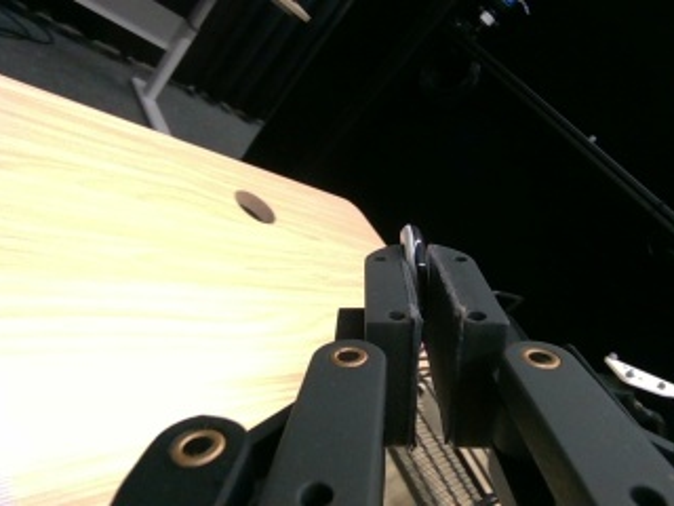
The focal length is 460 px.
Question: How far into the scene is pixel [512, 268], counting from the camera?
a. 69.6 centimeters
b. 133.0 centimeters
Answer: b. 133.0 centimeters

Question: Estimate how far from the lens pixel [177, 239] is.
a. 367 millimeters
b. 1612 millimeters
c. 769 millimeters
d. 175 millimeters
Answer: a. 367 millimeters

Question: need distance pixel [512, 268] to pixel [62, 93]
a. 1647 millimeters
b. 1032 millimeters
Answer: a. 1647 millimeters

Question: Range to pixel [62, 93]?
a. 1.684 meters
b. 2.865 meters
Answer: a. 1.684 meters

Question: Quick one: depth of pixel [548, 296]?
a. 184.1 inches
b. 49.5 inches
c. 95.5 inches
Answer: b. 49.5 inches

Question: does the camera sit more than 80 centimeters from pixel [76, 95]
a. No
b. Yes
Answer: b. Yes

